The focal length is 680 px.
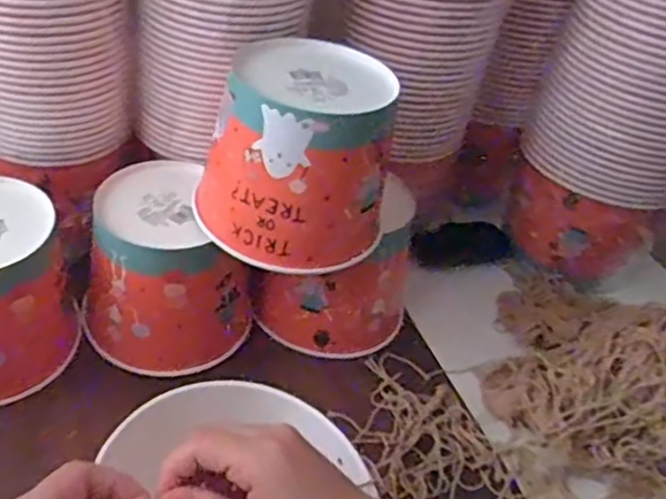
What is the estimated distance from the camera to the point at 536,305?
2.537 ft

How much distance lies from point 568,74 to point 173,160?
45.5 cm

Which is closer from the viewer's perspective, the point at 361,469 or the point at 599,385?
the point at 361,469

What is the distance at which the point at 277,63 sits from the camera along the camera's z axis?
1.744 ft

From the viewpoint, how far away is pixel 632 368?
65.8 centimetres

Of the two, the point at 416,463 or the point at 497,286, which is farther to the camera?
the point at 497,286

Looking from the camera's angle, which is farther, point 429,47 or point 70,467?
point 429,47

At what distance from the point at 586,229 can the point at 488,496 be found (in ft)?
1.063

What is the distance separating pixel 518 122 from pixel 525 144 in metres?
0.030

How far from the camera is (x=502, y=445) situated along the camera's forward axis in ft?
2.158

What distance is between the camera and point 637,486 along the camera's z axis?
63.5 centimetres

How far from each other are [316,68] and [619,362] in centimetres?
37.1

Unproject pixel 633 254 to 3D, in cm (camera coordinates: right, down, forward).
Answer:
(30.6, 0.0, 78.0)

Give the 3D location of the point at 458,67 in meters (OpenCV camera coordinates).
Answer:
(0.120, -0.181, 0.679)

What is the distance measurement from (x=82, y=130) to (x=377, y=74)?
0.281 m

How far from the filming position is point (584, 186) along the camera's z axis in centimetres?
85.4

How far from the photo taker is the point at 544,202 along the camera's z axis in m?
0.806

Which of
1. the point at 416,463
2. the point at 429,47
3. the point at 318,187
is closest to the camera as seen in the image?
the point at 318,187

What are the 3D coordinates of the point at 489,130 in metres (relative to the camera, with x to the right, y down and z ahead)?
(0.175, -0.140, 0.809)

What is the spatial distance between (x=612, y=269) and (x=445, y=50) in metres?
0.303

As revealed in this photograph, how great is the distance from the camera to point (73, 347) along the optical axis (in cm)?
60.3

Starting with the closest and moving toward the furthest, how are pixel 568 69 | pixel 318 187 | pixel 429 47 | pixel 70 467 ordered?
pixel 70 467 → pixel 318 187 → pixel 429 47 → pixel 568 69

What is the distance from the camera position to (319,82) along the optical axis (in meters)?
0.535
